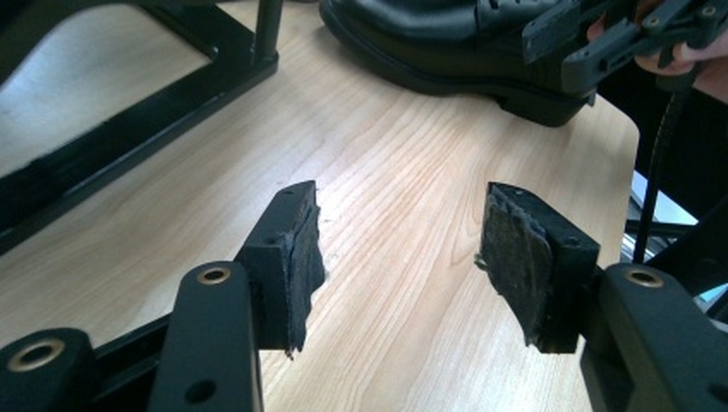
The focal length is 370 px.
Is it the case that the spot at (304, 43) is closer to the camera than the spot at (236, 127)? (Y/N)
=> N
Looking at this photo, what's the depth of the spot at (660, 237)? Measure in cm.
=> 135.6cm
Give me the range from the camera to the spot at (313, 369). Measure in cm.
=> 19.7cm
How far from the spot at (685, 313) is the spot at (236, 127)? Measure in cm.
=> 25.4cm
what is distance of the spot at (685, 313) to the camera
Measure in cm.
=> 6.0cm
